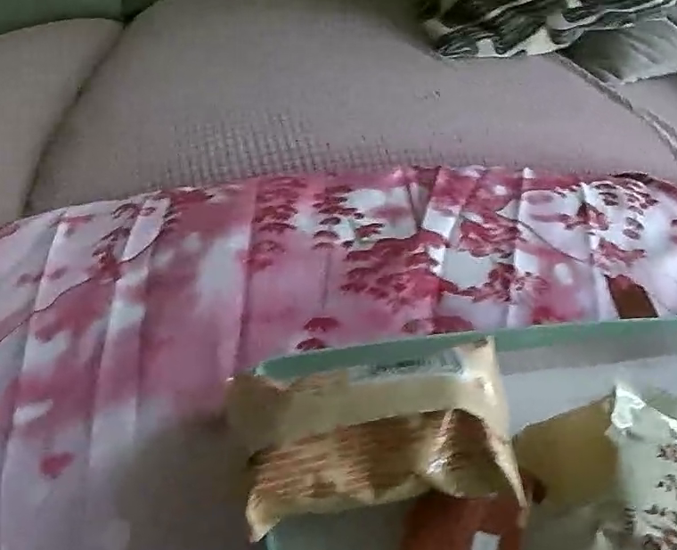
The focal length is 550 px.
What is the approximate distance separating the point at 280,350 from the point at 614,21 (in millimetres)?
460

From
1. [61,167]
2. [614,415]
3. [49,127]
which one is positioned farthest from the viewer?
[49,127]

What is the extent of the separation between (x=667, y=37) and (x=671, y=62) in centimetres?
3.1

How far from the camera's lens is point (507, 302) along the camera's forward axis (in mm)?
275

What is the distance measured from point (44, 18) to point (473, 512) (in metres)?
0.915

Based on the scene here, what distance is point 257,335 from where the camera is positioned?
0.254 meters

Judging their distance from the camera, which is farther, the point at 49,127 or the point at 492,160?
the point at 49,127

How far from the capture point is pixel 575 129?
427 mm

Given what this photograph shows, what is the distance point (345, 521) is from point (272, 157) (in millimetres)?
258

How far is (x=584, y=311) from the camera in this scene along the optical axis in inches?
10.92

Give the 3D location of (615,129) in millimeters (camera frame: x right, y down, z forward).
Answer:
(241, -145, 440)

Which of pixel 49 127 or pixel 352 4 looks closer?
pixel 49 127

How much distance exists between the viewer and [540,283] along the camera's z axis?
0.291 meters

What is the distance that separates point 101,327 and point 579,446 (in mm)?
225

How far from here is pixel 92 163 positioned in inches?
15.43

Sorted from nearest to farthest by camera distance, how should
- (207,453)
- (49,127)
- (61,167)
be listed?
(207,453) → (61,167) → (49,127)

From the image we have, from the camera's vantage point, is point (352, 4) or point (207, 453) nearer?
point (207, 453)

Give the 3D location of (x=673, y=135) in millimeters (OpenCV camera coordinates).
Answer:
(318, -160, 458)

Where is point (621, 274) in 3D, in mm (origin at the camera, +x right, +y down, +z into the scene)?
(171, -8, 305)

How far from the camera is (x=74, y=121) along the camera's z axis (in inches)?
17.93

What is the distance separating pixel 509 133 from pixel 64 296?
0.331 metres

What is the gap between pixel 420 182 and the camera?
0.352 metres

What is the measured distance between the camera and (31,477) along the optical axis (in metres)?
0.200
